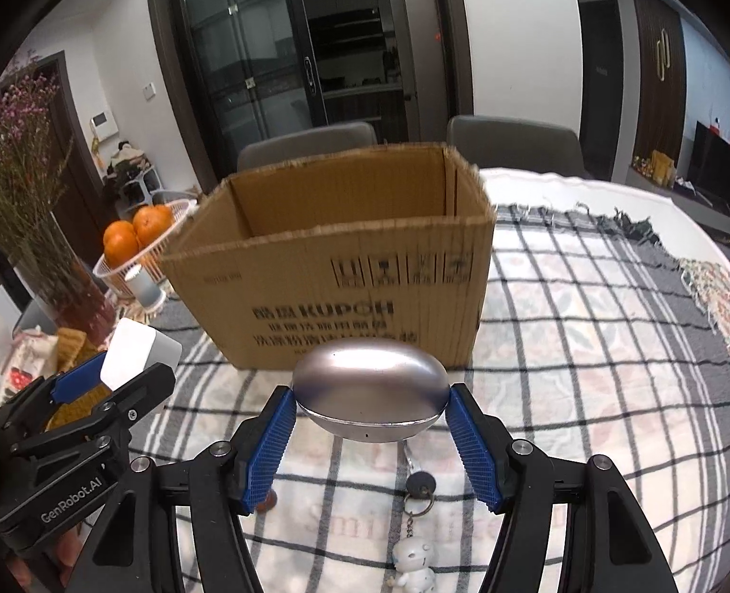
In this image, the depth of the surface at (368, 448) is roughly 20.9 cm.
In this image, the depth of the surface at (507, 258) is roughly 34.8 cm.
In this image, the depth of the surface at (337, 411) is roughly 10.5 cm.
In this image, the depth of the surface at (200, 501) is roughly 5.1 cm.
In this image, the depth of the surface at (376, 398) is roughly 10.2 cm.
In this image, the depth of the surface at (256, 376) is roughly 27.4 cm.
